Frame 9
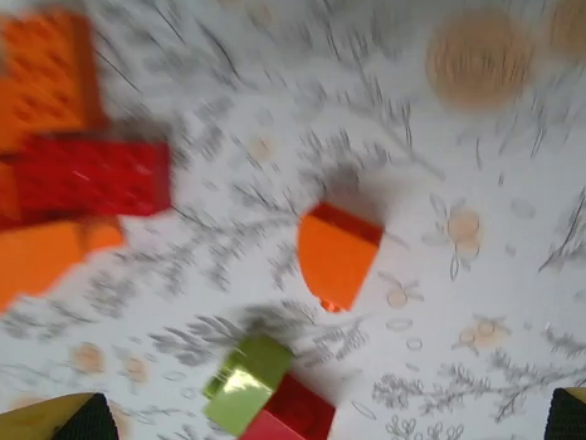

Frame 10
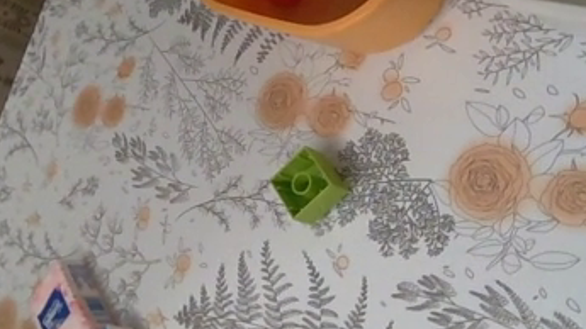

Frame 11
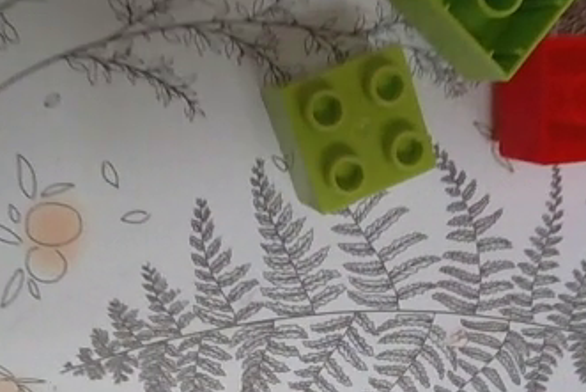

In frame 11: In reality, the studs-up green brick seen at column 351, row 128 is 0.033 m wide.
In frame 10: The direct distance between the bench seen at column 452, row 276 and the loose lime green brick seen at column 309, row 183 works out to 0.090 m.
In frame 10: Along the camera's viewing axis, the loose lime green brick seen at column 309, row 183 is 0.378 m out.
